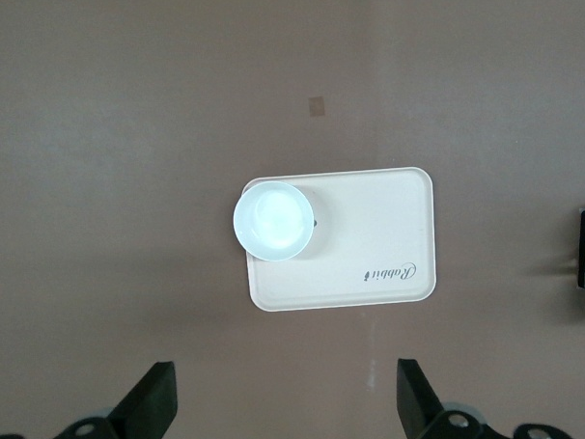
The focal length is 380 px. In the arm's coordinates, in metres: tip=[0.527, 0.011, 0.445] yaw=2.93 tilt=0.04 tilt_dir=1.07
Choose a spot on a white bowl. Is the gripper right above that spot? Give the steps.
White bowl: at (273, 212)
Going straight down, the gripper lands at: (308, 233)
Offset right in the picture ≈ -0.055 m
Offset up in the picture ≈ 0.030 m
Picture right, in the arm's axes = (cos(yaw), sin(yaw)) = (cos(2.93), sin(2.93)) = (-0.978, 0.210)
Picture up, in the arm's axes = (-sin(yaw), cos(yaw)) = (-0.210, -0.978)
Move = offset right × picture right + offset up × picture up = -0.055 × (-0.978, 0.210) + 0.030 × (-0.210, -0.978) = (0.047, -0.041) m
Goal = tip + move = (0.527, 0.011) + (0.047, -0.041) = (0.574, -0.030) m
Length of the move = √(0.047² + (-0.041)²) = 0.062 m
Lined up (within 0.02 m)? 0.062 ≥ 0.02, so no
